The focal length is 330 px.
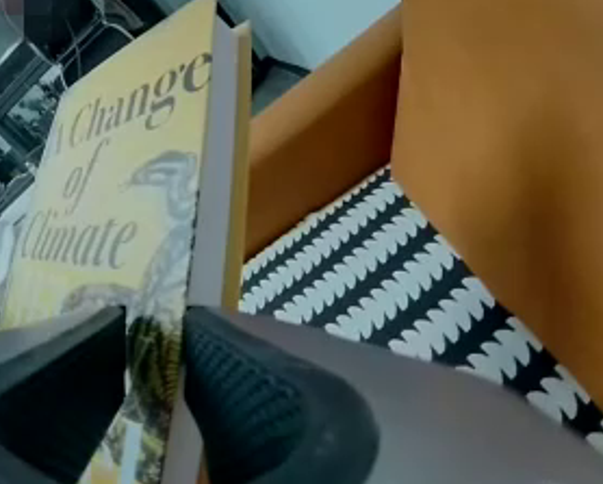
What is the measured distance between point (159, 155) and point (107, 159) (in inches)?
1.10

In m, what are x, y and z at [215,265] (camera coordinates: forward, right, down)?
(0.119, -0.030, 0.009)

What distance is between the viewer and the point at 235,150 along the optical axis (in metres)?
0.124

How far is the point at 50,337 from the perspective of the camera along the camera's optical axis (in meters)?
0.069

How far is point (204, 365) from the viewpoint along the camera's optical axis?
0.100 metres

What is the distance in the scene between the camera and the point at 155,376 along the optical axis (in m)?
0.110

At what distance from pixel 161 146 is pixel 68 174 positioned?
55 mm

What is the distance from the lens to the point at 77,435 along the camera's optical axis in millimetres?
77

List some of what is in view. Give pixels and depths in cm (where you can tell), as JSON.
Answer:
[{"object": "book", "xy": [120, 209], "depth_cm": 11.7}, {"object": "seat", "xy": [421, 296]}]

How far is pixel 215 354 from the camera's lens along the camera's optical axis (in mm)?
95

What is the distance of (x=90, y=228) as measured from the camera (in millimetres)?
119

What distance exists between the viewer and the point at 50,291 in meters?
0.121

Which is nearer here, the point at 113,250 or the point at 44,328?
the point at 44,328

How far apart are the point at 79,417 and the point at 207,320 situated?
0.047 metres

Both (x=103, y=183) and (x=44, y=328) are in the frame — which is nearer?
(x=44, y=328)

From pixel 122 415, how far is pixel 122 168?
0.320 feet

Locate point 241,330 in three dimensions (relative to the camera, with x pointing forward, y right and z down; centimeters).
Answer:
(9.8, -1.6, 2.6)
